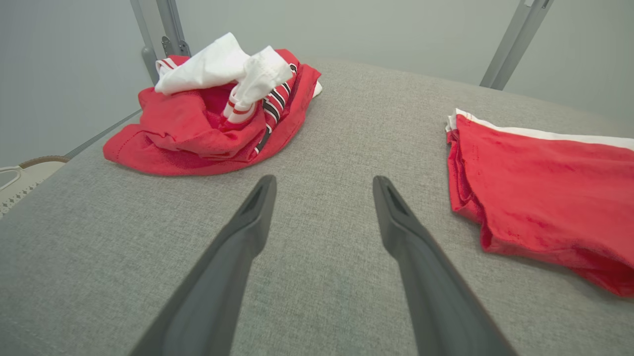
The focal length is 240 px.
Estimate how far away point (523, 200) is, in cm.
18.0
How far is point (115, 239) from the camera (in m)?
0.16
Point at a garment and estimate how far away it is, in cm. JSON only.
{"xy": [210, 130], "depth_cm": 17.1}
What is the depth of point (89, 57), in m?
0.58
